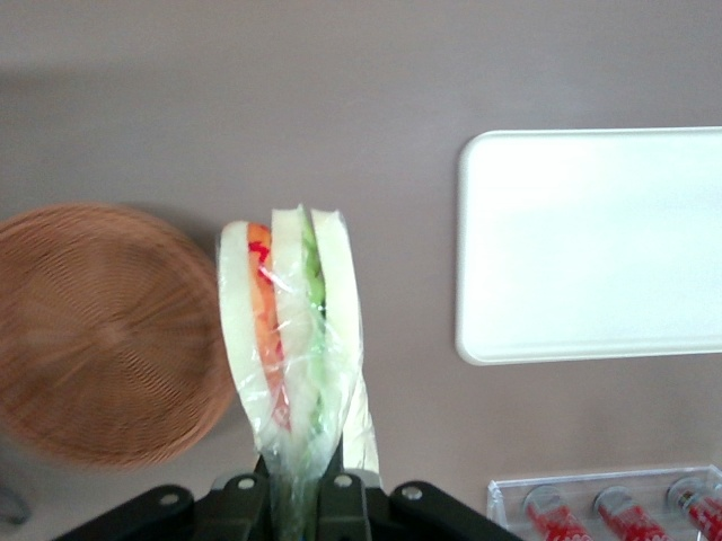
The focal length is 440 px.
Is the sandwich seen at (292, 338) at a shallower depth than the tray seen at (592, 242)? Yes.
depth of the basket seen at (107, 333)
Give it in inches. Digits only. 19.1
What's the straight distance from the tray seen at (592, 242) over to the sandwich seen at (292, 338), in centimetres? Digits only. 46.5
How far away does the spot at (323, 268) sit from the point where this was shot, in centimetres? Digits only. 14.3
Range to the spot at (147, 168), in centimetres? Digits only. 46.1
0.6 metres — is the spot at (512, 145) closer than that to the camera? Yes.
